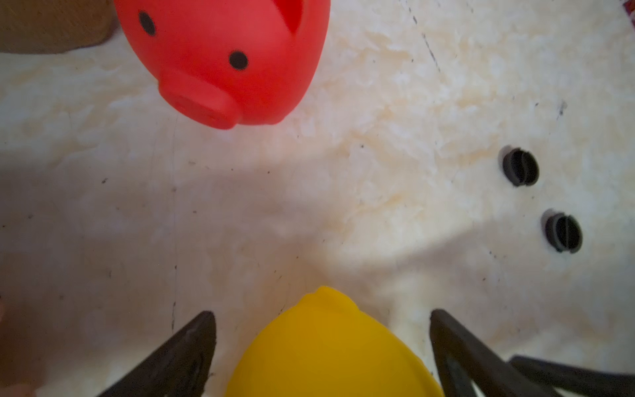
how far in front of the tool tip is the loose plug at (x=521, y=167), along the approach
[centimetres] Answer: Something like 13.7 centimetres.
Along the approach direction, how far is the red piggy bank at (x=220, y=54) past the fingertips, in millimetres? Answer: Close to 46 millimetres.
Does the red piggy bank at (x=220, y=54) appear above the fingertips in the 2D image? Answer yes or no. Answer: Yes.
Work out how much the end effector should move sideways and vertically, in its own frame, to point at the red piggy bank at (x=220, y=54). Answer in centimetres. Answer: Move the gripper 4.2 centimetres left and 9.5 centimetres up.
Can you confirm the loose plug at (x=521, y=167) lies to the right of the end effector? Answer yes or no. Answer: Yes
